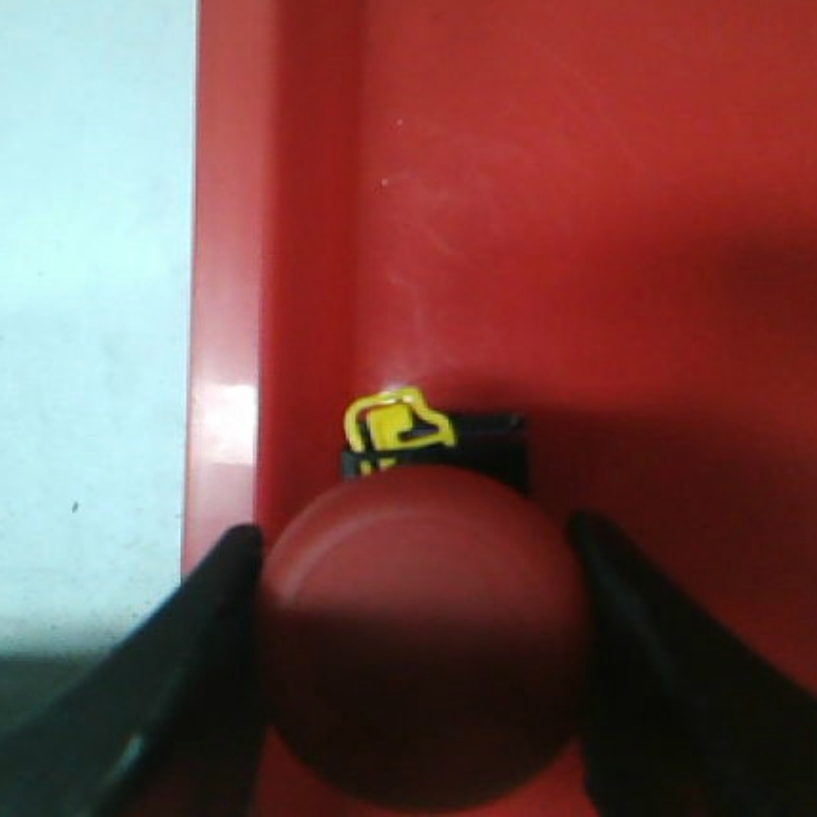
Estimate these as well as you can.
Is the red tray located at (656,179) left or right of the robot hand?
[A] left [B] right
[B] right
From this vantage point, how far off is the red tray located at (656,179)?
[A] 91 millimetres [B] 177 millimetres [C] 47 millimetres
[B] 177 millimetres
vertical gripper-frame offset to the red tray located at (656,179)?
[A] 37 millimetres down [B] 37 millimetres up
[B] 37 millimetres up
